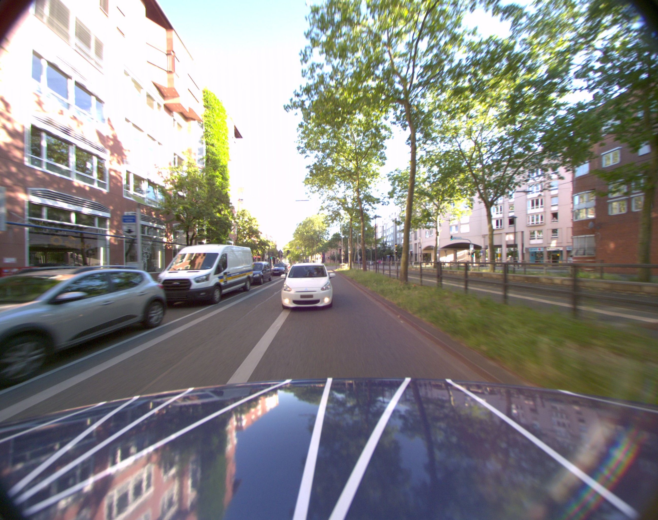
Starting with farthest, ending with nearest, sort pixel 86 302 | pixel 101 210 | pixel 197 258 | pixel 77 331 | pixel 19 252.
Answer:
pixel 101 210, pixel 19 252, pixel 197 258, pixel 86 302, pixel 77 331

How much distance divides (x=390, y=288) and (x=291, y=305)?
15.9 feet

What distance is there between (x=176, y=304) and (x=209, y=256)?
2214mm

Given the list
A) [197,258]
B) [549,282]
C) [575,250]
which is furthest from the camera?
[575,250]

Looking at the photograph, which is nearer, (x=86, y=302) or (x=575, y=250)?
(x=86, y=302)

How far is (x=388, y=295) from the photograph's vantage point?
8902 millimetres

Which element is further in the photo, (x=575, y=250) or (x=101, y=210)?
(x=575, y=250)

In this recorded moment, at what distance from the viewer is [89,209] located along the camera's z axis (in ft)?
42.4

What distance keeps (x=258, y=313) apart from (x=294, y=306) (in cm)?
128

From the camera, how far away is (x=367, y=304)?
332 inches

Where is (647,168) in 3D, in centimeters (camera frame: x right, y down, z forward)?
(1442, -425, 1049)

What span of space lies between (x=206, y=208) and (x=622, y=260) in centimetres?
3791

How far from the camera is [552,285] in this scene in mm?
12753

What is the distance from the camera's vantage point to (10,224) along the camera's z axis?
9.75 meters

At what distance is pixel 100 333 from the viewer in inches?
172

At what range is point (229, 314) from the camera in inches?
298

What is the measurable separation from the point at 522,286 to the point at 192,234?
23.0 meters

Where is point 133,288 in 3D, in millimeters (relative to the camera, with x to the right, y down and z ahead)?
(-4536, 593, 5329)

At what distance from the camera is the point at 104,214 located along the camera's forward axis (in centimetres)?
1384

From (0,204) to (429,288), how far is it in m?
16.6

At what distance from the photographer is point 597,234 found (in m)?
24.6

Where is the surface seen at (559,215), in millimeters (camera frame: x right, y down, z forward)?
(37826, -7756, 38055)

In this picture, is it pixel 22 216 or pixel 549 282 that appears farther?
pixel 549 282
